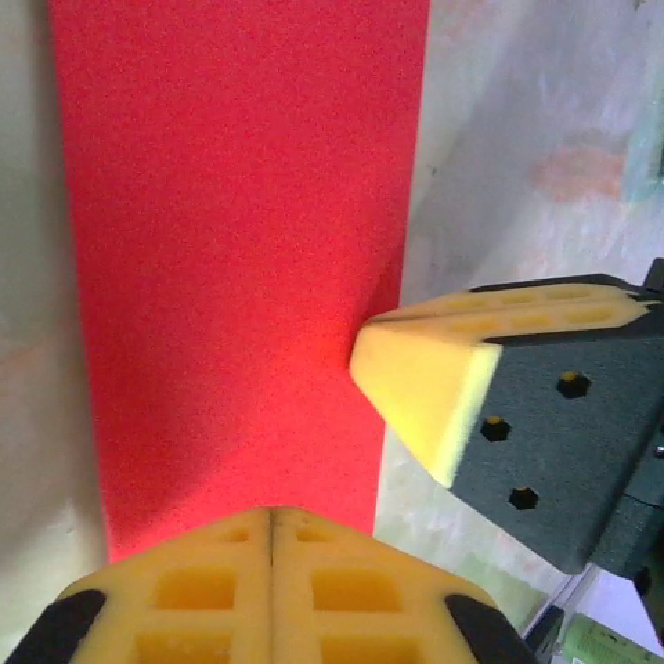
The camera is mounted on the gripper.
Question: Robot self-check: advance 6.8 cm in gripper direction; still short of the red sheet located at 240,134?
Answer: no

